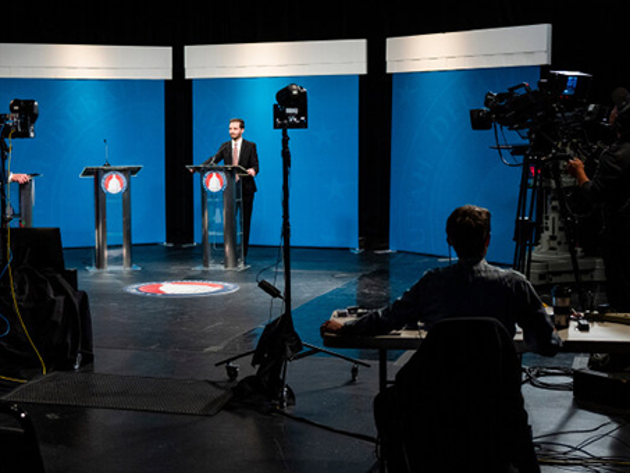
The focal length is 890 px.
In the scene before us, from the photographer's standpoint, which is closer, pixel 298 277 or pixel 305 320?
pixel 305 320

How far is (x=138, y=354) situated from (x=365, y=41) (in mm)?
6083

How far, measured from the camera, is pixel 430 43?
10.2m

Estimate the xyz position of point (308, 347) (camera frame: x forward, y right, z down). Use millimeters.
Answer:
(5557, -47, 679)

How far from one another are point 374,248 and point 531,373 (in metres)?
5.81

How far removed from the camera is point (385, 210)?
11.1 metres

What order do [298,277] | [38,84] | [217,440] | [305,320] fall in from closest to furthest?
[217,440], [305,320], [298,277], [38,84]

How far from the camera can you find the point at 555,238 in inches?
320

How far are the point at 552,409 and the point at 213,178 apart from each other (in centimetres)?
540

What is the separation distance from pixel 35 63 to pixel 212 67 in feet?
7.28

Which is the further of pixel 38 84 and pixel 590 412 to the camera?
pixel 38 84

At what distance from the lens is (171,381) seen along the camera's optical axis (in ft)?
16.9

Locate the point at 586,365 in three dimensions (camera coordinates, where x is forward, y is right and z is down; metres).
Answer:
(5.49, 1.60, 0.76)

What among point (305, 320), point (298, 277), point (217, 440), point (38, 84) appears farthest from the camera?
point (38, 84)

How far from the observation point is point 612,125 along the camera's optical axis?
5.37 m

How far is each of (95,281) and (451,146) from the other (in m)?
4.18

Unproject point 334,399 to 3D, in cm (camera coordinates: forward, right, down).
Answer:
(487, 10, 88)

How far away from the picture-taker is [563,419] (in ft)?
15.0

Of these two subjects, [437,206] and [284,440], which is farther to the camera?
[437,206]

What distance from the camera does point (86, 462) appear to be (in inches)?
153

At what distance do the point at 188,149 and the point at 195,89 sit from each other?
822 mm

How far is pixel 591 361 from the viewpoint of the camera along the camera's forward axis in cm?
507

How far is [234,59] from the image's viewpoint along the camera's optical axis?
1120 centimetres
